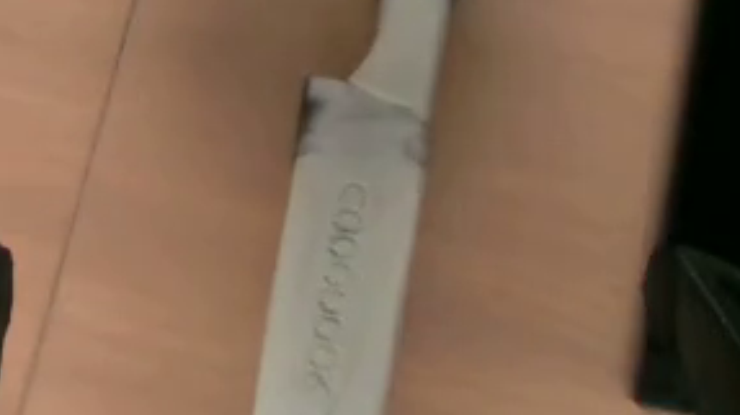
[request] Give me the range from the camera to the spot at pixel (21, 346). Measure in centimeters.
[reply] That's 26.6 cm.
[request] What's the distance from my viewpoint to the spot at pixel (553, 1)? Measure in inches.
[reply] That's 12.2 in.
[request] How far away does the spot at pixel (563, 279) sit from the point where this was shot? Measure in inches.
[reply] About 11.2 in.
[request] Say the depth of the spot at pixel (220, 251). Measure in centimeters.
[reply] Around 27.9 cm.
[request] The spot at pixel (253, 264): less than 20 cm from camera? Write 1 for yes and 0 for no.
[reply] 0
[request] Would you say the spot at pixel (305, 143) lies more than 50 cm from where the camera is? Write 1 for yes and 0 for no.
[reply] 0
